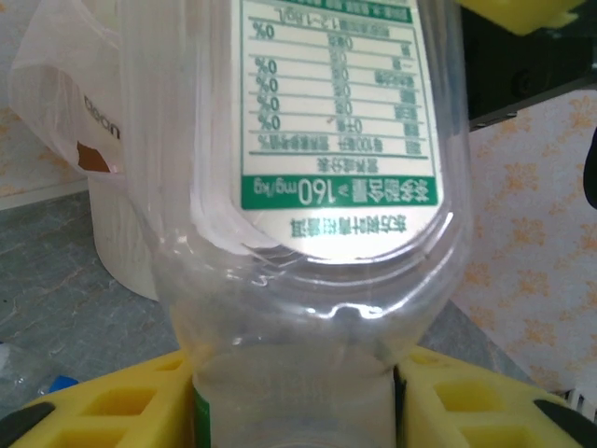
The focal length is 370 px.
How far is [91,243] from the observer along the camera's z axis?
46.9 cm

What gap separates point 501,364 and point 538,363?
0.115 meters

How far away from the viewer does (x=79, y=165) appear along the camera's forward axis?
275mm

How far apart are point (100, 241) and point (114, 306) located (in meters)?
0.078

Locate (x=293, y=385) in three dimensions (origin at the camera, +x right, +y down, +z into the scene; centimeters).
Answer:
(0.0, 2.9, 6.5)

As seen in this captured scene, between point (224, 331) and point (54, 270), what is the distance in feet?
1.492

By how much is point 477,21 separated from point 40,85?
0.278 meters

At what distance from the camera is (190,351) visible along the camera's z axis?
69 mm

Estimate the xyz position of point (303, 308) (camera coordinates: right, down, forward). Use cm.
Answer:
(0.2, 1.4, 6.2)

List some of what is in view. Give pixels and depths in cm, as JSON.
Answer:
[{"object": "bottle", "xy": [316, 187], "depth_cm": 5.7}]

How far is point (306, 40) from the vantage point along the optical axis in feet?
0.199

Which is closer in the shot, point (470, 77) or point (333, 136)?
point (333, 136)

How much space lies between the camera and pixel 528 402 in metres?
0.062

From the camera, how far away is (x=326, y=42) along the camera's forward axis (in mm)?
62

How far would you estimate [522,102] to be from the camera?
0.090 m

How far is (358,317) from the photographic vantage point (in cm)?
6.3

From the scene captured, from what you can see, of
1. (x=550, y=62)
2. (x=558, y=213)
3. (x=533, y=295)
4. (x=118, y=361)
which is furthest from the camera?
(x=533, y=295)

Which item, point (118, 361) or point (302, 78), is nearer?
point (302, 78)
